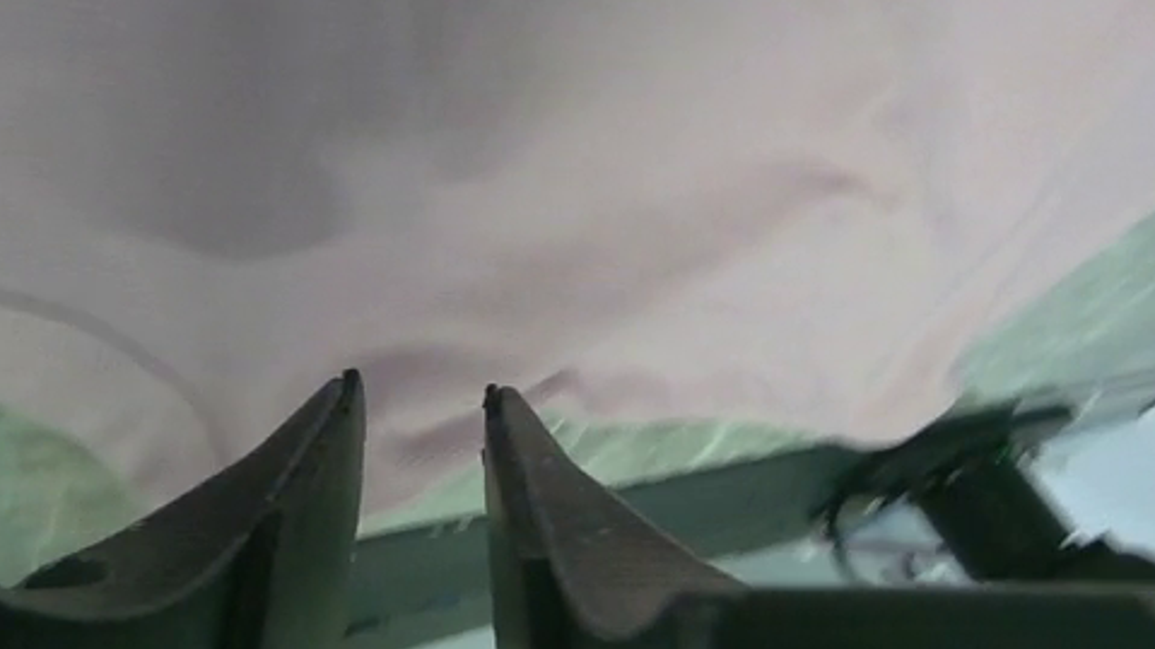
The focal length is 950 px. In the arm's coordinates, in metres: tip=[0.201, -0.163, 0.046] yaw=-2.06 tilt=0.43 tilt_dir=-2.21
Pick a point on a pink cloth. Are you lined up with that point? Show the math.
Pink cloth: pixel (616, 59)
Spot straight below the gripper: (336, 217)
Error right in the picture ~ 0.054 m
Error up in the picture ~ 0.021 m
Picture right, in the arm's axes = (cos(yaw), sin(yaw)) = (cos(-2.06), sin(-2.06)) = (-0.470, -0.883)
Picture up, in the arm's axes = (-sin(yaw), cos(yaw)) = (0.883, -0.470)
Move = error right * picture right + error up * picture up = 0.054 * (-0.470, -0.883) + 0.021 * (0.883, -0.470) = (-0.007, -0.058) m
Target = tip + move = (0.201, -0.163) + (-0.007, -0.058) = (0.194, -0.221) m
Distance to move = sqrt((-0.007)**2 + (-0.058)**2) = 0.058 m
Lined up (within 0.02 m)? 0.058 >= 0.02, so no
